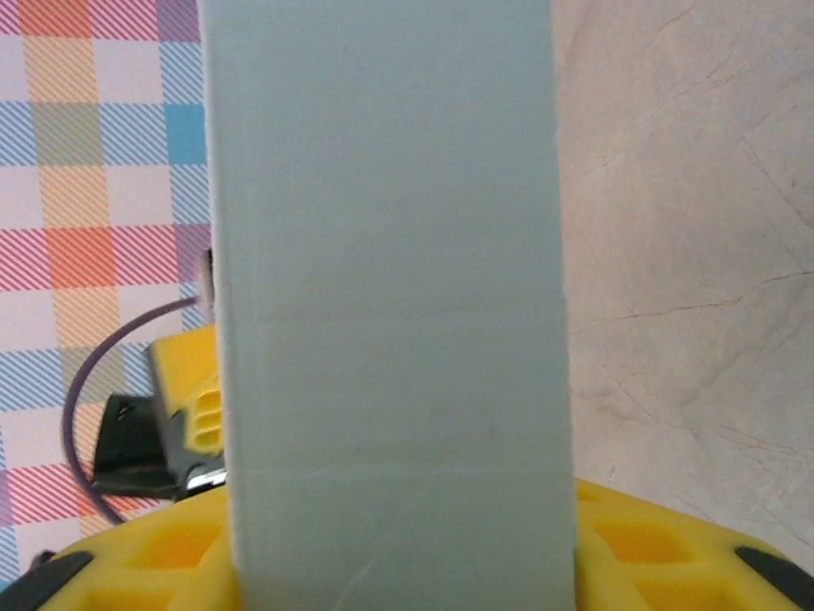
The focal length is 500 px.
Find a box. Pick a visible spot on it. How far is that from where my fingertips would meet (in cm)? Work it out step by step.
Where the fingertips would meet: at (409, 495), depth ≈ 9.3 cm
Box: at (388, 293), depth ≈ 6.0 cm
Forward = object depth − fingertip depth = 6.0 − 9.3 = -3.3 cm
Right of the fingertips ≈ -0.3 cm
Down from the fingertips ≈ -3.7 cm
Total distance = √(forward² + right² + down²) = √((-3.3)² + (-0.3)² + (-3.7)²) = 5.0 cm
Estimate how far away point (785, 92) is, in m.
0.164
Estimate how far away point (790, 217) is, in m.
0.164
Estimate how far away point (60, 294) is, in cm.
72.0
